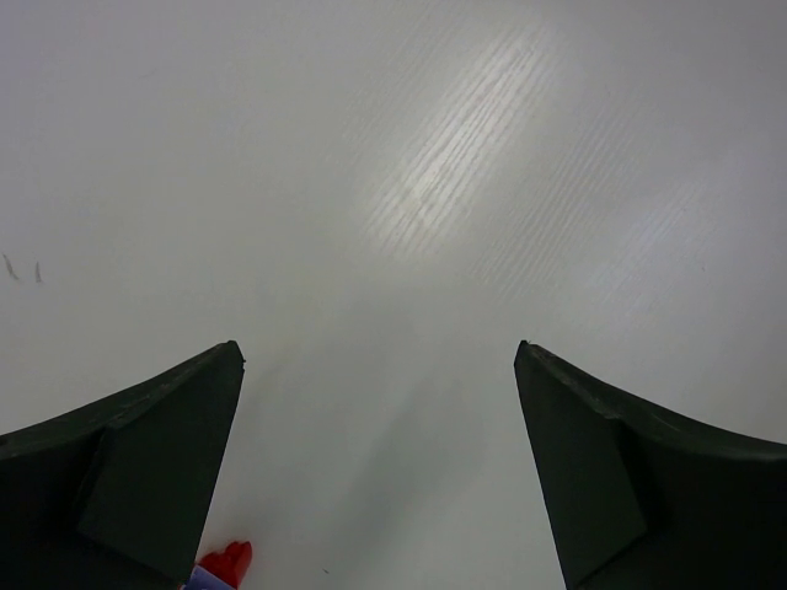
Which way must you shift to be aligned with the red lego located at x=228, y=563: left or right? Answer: left
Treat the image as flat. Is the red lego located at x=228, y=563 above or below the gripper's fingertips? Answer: below
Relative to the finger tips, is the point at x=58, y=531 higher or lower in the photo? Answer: lower
